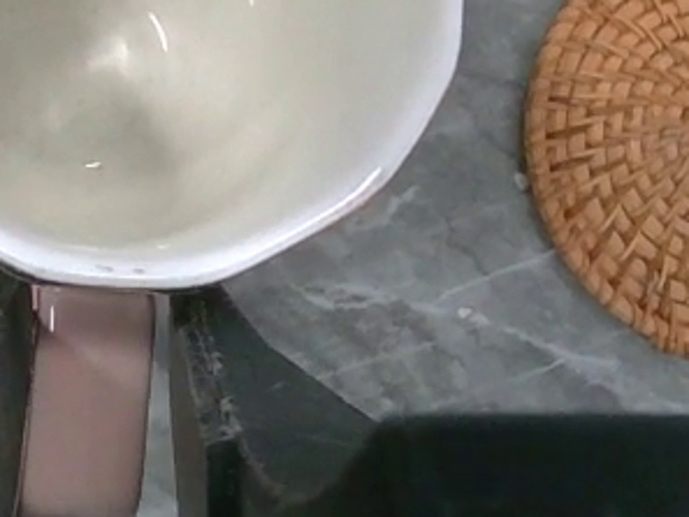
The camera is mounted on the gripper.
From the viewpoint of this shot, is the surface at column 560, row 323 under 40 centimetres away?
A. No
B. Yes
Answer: B
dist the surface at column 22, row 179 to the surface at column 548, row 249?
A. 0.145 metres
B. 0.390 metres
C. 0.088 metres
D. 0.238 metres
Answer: A
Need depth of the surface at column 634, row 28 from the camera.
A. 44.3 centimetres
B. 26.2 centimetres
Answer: B
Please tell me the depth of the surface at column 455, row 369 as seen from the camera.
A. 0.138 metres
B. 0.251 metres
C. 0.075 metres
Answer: B
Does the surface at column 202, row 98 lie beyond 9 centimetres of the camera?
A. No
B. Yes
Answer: B
